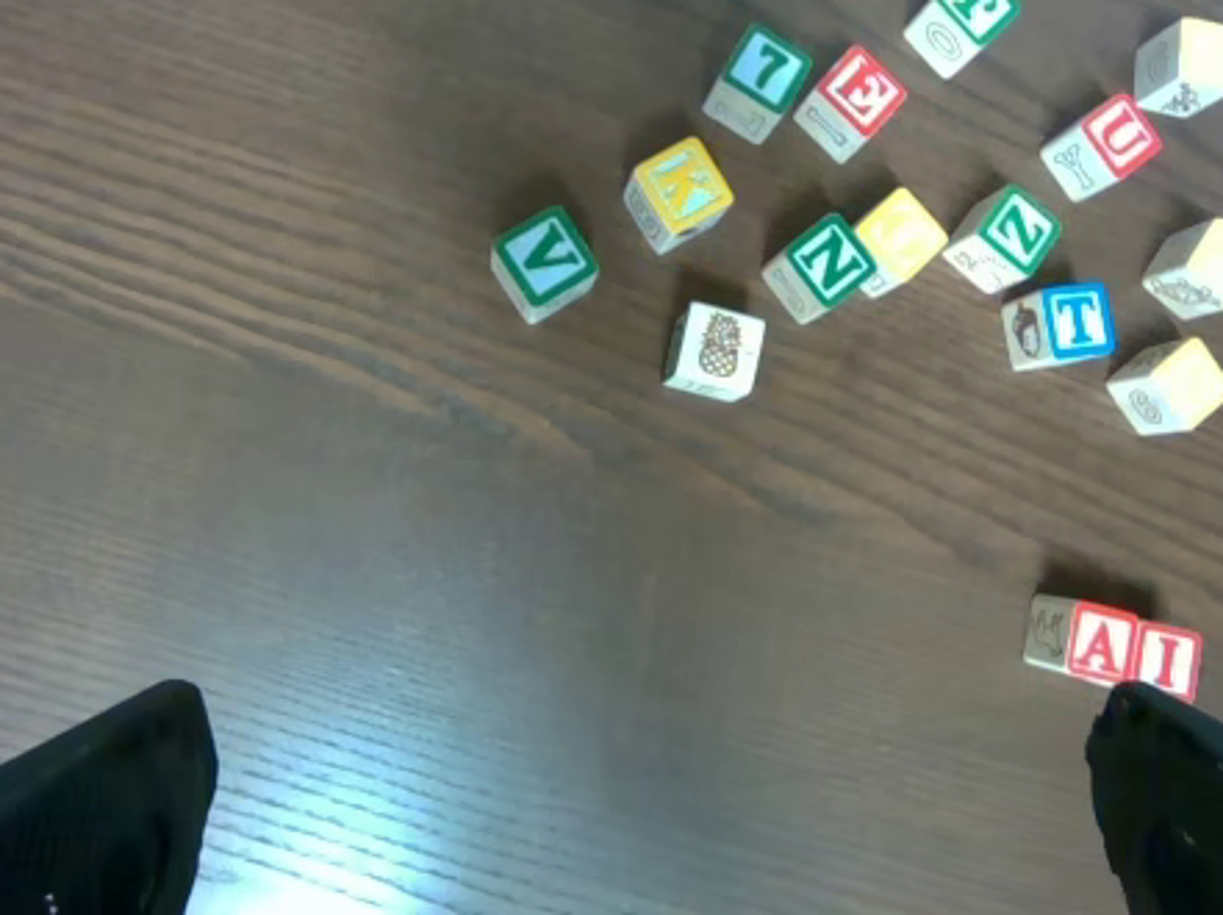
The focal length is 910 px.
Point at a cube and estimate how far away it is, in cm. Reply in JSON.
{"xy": [542, 262], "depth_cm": 33.5}
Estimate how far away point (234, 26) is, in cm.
35.5
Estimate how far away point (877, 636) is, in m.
0.375
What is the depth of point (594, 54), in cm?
38.0
